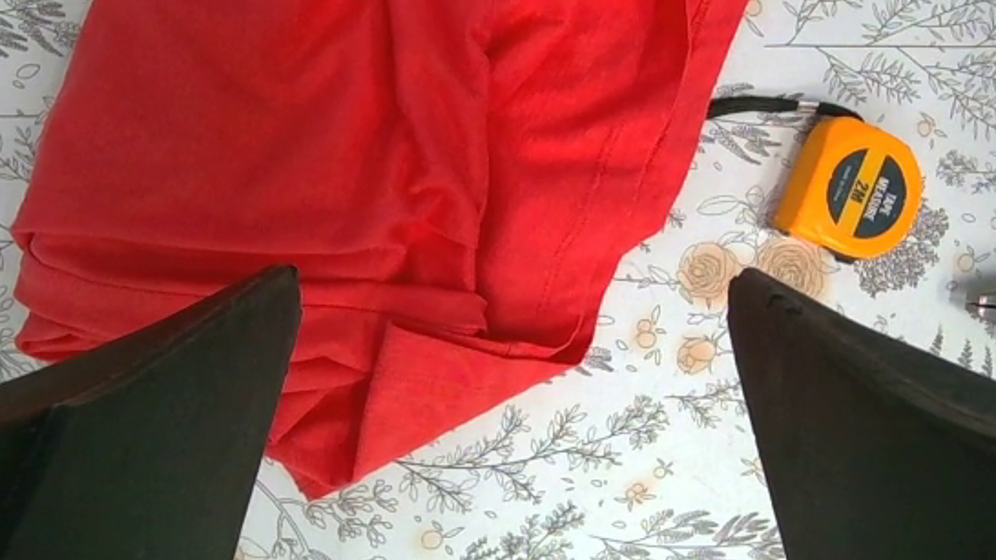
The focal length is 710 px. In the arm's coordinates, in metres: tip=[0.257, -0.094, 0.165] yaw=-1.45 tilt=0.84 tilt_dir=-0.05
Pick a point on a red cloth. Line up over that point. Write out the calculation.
Red cloth: at (411, 20)
Spot straight below the gripper: (452, 220)
Offset right in the picture ≈ -0.016 m
Offset up in the picture ≈ 0.074 m
Picture right, in the arm's axes = (cos(yaw), sin(yaw)) = (cos(-1.45), sin(-1.45)) = (0.121, -0.993)
Picture up, in the arm's axes = (-sin(yaw), cos(yaw)) = (0.993, 0.121)
Move = offset right × picture right + offset up × picture up = -0.016 × (0.121, -0.993) + 0.074 × (0.993, 0.121) = (0.072, 0.025) m
Target = tip + move = (0.257, -0.094) + (0.072, 0.025) = (0.329, -0.069) m
Length of the move = √(0.072² + 0.025²) = 0.076 m
Lined up before moving (within 0.02 m)? 0.076 ≥ 0.02, so no
